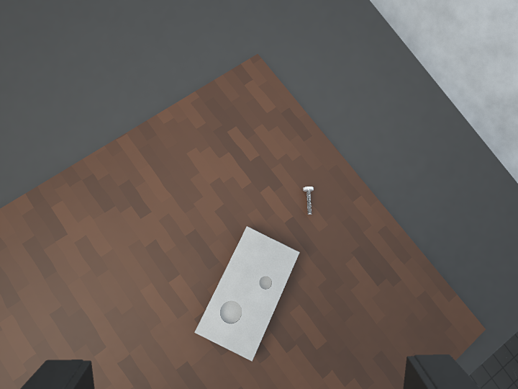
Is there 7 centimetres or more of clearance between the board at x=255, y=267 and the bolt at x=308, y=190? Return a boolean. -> false
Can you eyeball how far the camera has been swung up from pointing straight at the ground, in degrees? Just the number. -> 16
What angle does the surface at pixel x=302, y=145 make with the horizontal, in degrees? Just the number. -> 0
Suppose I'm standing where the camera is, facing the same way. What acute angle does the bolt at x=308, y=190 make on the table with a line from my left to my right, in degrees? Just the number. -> 89
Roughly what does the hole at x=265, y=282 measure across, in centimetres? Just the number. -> 1
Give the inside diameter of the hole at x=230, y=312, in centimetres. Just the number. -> 2
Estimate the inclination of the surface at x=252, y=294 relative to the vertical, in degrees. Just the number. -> 90
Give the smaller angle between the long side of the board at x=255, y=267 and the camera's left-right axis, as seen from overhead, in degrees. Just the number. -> 65
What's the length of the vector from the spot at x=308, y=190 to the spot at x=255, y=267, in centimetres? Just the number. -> 9
